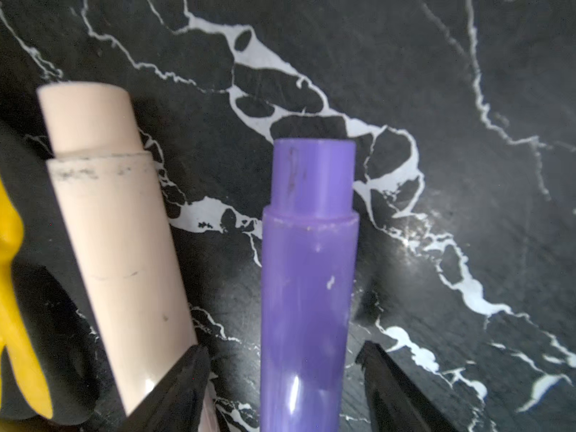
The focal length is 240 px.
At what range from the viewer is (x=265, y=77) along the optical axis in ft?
0.28

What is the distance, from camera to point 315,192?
0.220 feet

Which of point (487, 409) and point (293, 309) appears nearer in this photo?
point (293, 309)

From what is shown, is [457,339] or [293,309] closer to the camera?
[293,309]

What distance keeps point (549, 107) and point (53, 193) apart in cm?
17.9

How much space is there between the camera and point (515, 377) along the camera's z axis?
10.2 cm

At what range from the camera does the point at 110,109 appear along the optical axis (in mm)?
81

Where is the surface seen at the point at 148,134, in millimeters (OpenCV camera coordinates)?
(-58, -31, 100)

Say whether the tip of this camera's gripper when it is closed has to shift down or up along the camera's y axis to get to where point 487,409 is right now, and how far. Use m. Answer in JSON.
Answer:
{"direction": "down", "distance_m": 0.029}

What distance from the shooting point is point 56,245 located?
4.18 inches

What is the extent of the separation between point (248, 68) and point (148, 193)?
5.6 centimetres

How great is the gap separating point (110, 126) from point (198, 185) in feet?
0.11

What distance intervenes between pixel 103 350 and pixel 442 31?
214 mm

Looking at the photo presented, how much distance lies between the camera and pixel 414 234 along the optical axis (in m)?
0.09

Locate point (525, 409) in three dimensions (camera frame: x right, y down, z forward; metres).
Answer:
(0.104, 0.079, 0.105)

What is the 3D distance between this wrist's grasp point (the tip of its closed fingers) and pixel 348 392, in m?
0.05

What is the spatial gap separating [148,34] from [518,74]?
122 mm

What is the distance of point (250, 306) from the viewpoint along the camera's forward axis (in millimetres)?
115

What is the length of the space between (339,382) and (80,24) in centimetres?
15.5

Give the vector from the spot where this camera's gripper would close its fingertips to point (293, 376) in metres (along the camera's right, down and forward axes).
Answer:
(0.002, -0.004, -0.017)

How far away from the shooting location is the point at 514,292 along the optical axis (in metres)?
0.09

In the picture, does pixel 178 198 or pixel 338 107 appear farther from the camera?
pixel 178 198

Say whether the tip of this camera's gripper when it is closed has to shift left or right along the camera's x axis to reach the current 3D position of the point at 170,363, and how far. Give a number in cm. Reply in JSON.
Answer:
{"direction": "left", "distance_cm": 4.8}

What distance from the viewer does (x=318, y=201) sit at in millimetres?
68

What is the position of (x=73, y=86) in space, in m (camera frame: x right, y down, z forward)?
(-0.067, -0.038, 0.076)
